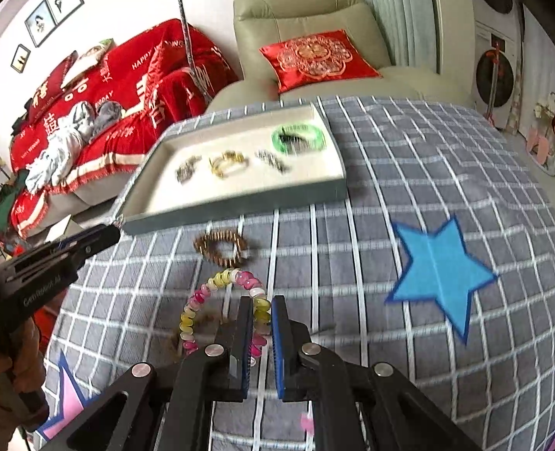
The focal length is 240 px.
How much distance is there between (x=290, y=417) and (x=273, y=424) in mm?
14

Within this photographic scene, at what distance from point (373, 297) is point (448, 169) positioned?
218 millimetres

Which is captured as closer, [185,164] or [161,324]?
[161,324]

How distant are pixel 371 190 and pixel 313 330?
0.167 metres

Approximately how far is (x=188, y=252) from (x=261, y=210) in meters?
0.093

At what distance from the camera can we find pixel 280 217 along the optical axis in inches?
10.07

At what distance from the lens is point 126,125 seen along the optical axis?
974 millimetres

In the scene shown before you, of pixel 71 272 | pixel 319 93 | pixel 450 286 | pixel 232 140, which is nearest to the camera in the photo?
pixel 71 272

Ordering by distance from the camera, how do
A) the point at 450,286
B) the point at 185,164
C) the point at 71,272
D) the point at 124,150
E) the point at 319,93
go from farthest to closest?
the point at 124,150, the point at 319,93, the point at 185,164, the point at 450,286, the point at 71,272

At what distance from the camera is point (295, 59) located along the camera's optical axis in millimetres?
788

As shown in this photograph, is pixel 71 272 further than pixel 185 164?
No

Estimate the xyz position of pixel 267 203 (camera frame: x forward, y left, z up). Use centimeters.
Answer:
(25.1, 1.1, 2.3)

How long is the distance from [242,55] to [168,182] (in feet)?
3.419

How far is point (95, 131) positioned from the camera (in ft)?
3.536

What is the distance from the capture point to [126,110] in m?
1.227

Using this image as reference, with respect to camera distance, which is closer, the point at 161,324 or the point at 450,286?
the point at 450,286

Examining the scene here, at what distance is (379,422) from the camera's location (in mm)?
42

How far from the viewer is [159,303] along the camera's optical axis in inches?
8.38

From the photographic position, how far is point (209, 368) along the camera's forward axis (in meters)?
0.062

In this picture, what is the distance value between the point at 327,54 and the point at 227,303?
0.984 m

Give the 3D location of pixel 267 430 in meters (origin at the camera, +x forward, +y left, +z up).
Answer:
(0.126, 0.004, -0.148)

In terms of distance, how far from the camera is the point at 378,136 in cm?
32.5

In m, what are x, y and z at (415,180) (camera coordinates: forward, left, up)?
(0.255, -0.170, 0.058)
